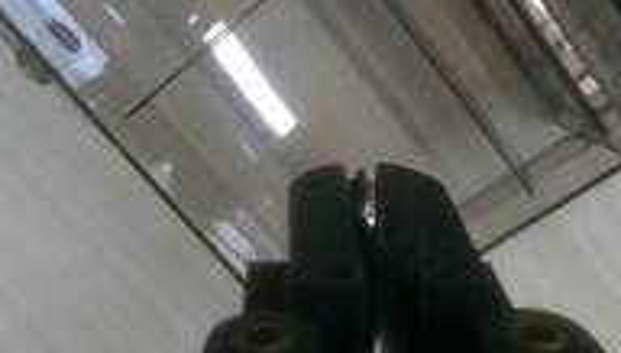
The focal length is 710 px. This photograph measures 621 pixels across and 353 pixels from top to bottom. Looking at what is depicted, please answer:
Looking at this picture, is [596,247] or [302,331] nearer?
[302,331]

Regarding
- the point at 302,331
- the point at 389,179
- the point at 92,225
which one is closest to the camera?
the point at 302,331

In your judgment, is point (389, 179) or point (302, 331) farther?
point (389, 179)

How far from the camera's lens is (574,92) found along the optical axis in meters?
0.20

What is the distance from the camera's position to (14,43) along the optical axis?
0.16 m

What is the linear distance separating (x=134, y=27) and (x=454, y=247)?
143mm

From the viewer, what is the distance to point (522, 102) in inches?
8.15

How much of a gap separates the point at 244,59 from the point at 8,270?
0.327 feet

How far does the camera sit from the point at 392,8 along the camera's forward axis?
0.20 metres

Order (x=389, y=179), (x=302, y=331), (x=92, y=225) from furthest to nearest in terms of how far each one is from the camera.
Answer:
(x=92, y=225), (x=389, y=179), (x=302, y=331)

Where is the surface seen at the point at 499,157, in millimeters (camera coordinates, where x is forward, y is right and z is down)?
(212, 56, -6)

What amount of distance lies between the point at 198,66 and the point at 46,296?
88 mm

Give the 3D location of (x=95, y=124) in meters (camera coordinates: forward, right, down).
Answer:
(0.206, -0.064, -0.015)

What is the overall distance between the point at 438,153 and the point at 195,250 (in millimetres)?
80

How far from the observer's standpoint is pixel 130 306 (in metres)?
0.22

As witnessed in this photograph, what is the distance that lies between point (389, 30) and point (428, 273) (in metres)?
0.13

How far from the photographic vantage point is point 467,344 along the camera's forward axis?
0.07 m

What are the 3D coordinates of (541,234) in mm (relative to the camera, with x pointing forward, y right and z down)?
(218, 71, 18)

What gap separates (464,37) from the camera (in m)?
0.20

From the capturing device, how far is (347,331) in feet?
0.26

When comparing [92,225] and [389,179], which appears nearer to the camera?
[389,179]

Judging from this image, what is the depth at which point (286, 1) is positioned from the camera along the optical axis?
0.649ft

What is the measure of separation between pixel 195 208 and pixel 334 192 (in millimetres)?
117
